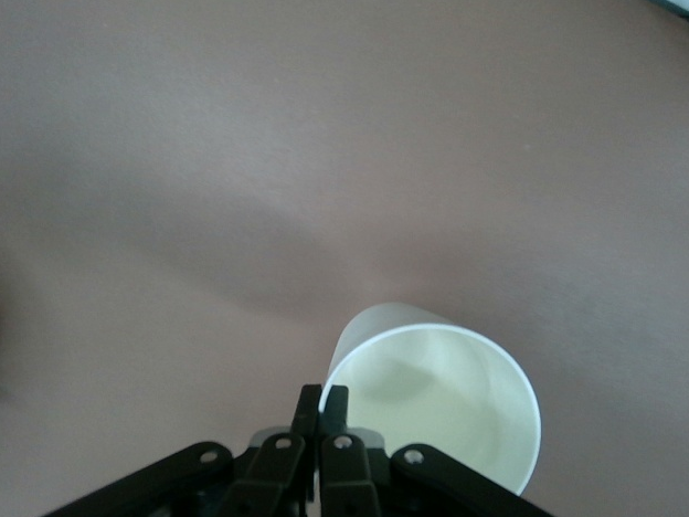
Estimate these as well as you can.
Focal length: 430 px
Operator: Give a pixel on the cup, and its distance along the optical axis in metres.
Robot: (435, 403), 0.198 m
